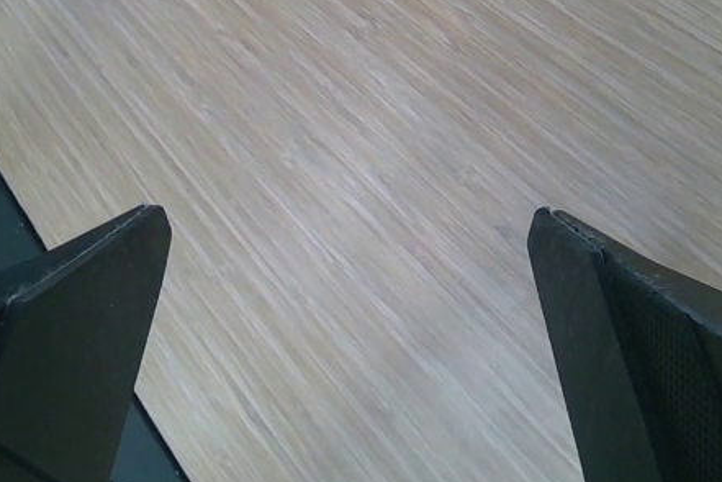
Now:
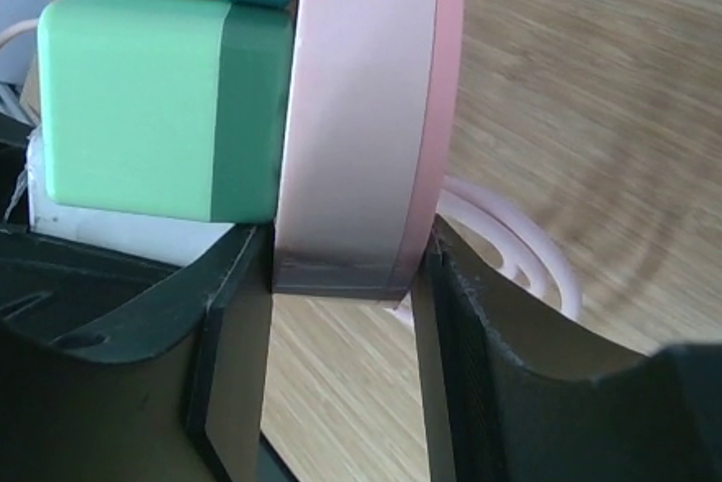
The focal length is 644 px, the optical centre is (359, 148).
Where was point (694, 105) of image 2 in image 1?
[485, 88]
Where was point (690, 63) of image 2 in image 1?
[489, 55]
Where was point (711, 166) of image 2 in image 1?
[486, 136]
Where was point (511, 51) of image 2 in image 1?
[362, 15]
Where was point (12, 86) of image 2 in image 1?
out of view
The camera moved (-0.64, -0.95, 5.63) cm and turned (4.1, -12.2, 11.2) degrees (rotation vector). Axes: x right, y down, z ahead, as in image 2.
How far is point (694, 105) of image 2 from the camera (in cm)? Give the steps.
Same point in image 1: (485, 88)
Lens distortion: small
Corrected for the turn = (485, 88) rotated by (-4.1, 12.2, -11.2) degrees = (623, 93)
Parallax in x = 623 − 694 = -71 px
Pixels from centre = 623 − 359 = 264 px
Depth = (focal length × move right − pixels from centre × move ahead) / parallax = (644 × (-0.64) − 264 × 5.63) / (-71) = (-412.16 − 1486.32) / (-71) = -1898.48 / (-71) = 26.7 cm
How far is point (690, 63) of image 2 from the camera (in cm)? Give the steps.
Same point in image 1: (489, 55)
Lens distortion: small
Corrected for the turn = (489, 55) rotated by (-4.1, 12.2, -11.2) degrees = (620, 58)
Parallax in x = 620 − 690 = -70 px
Pixels from centre = 620 − 359 = 261 px
Depth = (focal length × move right − pixels from centre × move ahead) / parallax = (644 × (-0.64) − 261 × 5.63) / (-70) = (-412.16 − 1469.43) / (-70) = -1881.59 / (-70) = 26.9 cm
